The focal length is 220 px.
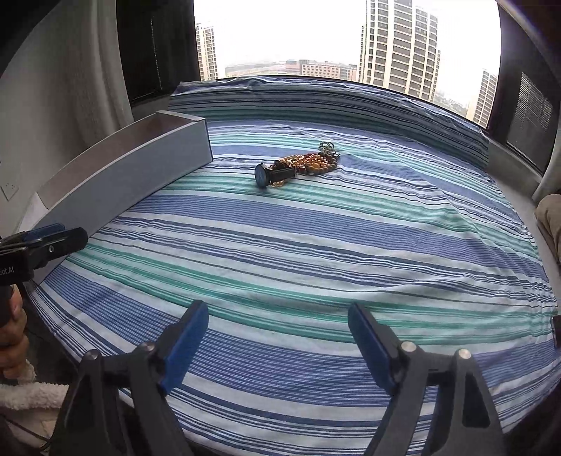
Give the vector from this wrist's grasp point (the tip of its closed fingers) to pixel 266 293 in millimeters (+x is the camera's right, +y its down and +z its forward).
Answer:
(-13, 19, 98)

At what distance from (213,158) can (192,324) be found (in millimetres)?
415

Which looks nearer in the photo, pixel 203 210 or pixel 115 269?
pixel 115 269

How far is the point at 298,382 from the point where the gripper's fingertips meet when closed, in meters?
0.101

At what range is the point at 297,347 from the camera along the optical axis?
190 mm

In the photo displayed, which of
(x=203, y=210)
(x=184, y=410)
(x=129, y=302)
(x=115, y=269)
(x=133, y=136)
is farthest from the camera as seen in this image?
(x=133, y=136)

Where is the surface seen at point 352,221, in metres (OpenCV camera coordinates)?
(0.110, -0.030, 0.301)

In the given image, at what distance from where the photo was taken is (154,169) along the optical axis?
0.340 metres

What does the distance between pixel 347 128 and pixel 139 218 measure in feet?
1.935

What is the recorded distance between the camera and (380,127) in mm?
545

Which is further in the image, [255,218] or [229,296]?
[255,218]

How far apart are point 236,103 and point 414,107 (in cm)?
58.1

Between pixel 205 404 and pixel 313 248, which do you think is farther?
pixel 313 248

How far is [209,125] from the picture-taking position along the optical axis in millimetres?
609

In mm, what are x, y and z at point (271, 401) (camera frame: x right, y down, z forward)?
(-5, 143, 155)

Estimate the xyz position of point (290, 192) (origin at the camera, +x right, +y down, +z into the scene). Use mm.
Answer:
(21, -82, 348)

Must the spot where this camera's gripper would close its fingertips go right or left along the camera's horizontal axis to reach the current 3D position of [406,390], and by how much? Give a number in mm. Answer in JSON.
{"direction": "right", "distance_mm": 40}

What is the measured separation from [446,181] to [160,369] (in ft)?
1.935

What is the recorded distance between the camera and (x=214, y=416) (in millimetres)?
142

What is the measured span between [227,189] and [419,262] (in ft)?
1.061

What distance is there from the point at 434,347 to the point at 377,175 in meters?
0.330

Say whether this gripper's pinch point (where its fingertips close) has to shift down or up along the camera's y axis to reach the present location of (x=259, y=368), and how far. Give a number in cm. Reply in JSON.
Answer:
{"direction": "down", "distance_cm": 8.2}

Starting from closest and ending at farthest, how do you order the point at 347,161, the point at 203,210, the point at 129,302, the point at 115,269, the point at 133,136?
the point at 129,302 < the point at 115,269 < the point at 203,210 < the point at 347,161 < the point at 133,136

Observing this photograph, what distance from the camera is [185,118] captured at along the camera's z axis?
37.4 cm

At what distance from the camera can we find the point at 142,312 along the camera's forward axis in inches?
8.29

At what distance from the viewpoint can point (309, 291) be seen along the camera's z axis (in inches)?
9.06

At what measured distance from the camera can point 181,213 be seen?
32.1cm
